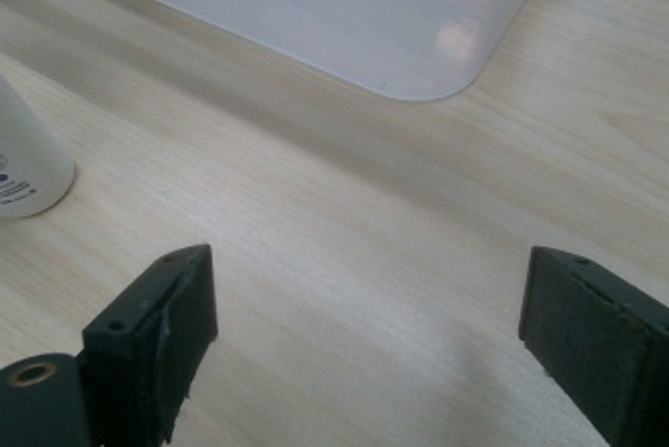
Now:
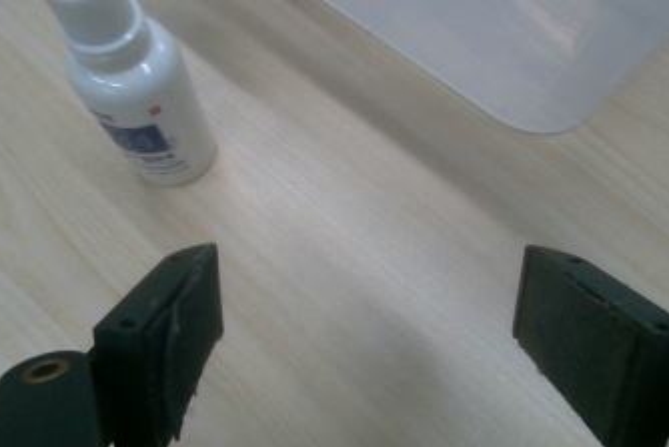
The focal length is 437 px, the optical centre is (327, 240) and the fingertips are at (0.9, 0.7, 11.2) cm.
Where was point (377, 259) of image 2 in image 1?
[261, 258]
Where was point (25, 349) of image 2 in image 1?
out of view
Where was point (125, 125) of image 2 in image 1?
out of view
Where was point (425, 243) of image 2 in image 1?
[314, 232]
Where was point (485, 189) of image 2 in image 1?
[376, 165]
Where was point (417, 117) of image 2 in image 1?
[294, 106]
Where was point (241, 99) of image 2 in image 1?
[105, 119]
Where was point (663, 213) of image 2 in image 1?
[571, 159]
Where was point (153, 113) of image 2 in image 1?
out of view
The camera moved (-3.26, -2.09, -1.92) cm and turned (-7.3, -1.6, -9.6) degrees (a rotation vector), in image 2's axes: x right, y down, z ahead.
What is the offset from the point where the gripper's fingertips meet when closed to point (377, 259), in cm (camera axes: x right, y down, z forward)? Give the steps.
In image 1: (261, 258)
Lens distortion: small
Corrected for the turn = (261, 258) rotated by (7.3, 1.6, 9.6) degrees = (276, 192)
Disparity in x = 276 − 377 = -101 px
Pixels from centre = 276 − 327 = -51 px
Depth = (focal length × move right − pixels from centre × move ahead) / disparity = (437 × (-3.26) − (-51) × (-1.92)) / (-101) = (-1424.62 − 97.92) / (-101) = -1522.54 / (-101) = 15.1 cm
Right of the camera = (x − centre x) × depth / focal length = (377 − 327) × 15.1 / 437 = 1.7 cm
Down from the camera = (y − centre y) × depth / focal length = (259 − 240) × 15.1 / 437 = 0.7 cm
From the fingertips = (right, down, depth) − fingertips = (1.7, 0.7, 15.1) − (0.9, 0.7, 11.2) = (0.8, 0.0, 3.9) cm
Between the fingers? no
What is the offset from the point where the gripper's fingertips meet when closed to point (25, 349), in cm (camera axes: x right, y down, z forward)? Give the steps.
In image 1: out of view, so can't triangulate
Depth ≈ 13.9 cm
Right of the camera = (x − centre x) × depth / focal length = (25 − 327) × 13.9 / 437 = -9.6 cm
Down from the camera = (y − centre y) × depth / focal length = (349 − 240) × 13.9 / 437 = 3.5 cm
From the fingertips = (right, down, depth) − fingertips = (-9.6, 3.5, 13.9) − (0.9, 0.7, 11.2) = (-10.5, 2.8, 2.7) cm
Between the fingers? no
